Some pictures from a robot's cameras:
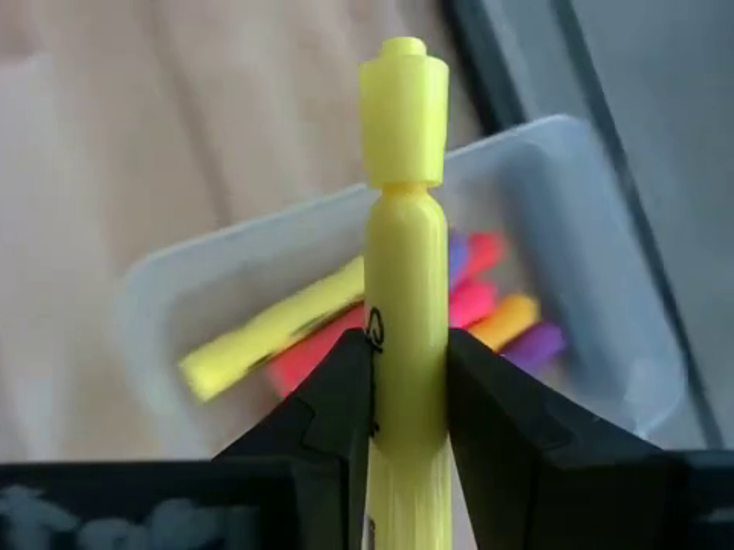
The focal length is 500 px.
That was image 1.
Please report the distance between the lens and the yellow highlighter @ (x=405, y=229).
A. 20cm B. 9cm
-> B
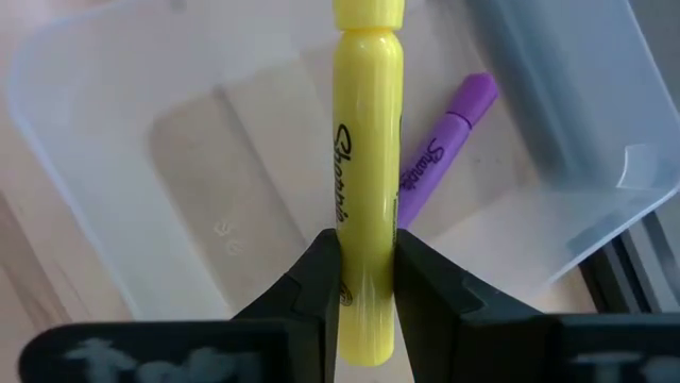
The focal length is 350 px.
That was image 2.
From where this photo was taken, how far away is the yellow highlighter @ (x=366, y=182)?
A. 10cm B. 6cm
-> A
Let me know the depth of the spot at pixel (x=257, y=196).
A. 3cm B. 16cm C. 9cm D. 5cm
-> B
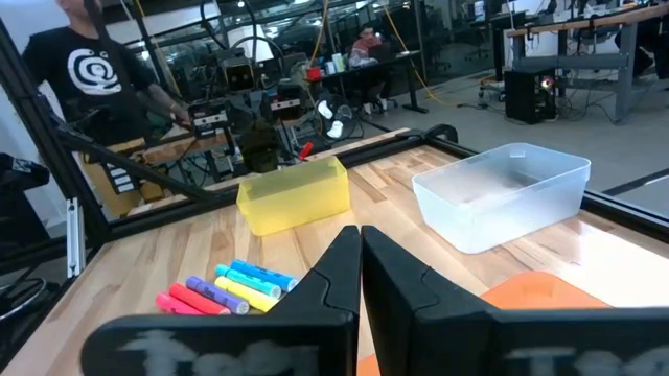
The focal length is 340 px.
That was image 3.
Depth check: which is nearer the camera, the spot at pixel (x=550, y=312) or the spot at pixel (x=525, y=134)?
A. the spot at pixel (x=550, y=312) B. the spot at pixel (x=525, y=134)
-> A
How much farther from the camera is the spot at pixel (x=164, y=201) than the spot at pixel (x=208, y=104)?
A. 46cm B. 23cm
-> B
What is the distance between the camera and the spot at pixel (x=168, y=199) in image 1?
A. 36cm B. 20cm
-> B
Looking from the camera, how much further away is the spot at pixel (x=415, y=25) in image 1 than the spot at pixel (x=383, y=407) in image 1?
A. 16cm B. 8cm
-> A
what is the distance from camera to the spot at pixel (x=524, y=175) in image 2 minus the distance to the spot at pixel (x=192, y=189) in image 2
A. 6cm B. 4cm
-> B
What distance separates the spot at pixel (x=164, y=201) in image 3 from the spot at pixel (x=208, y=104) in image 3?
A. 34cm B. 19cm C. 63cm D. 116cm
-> A
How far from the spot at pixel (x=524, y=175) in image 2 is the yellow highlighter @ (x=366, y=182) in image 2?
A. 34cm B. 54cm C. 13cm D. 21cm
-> C
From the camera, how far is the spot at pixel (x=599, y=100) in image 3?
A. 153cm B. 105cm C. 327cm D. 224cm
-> C
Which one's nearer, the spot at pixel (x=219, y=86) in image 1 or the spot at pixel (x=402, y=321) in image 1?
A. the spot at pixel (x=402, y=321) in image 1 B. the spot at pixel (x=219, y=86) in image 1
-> A
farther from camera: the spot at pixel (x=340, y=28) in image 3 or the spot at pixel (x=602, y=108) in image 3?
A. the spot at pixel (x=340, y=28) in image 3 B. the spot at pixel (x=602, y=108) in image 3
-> A
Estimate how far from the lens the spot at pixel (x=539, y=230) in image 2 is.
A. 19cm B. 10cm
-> A
